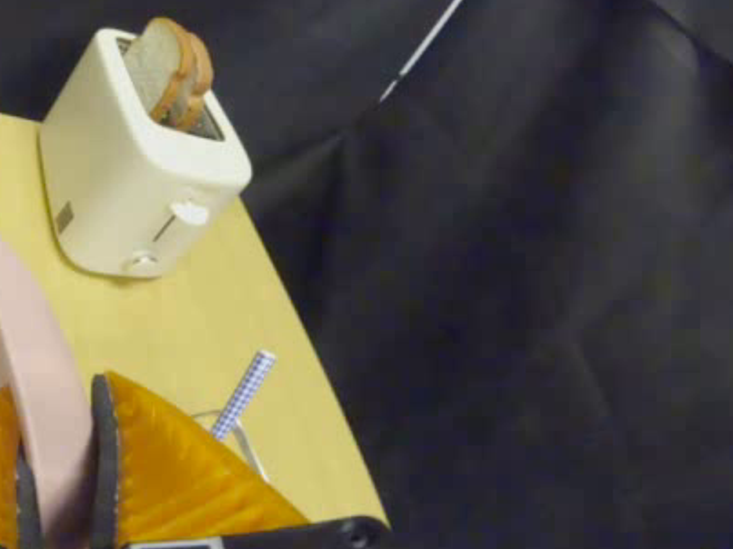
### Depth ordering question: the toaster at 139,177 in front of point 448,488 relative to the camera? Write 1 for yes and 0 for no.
1

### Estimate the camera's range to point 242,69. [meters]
0.797 m

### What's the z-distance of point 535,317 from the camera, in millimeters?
887 mm

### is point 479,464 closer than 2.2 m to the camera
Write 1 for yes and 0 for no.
1

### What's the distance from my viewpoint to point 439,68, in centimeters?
97.4 cm

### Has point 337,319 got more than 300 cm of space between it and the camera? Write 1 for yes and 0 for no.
0

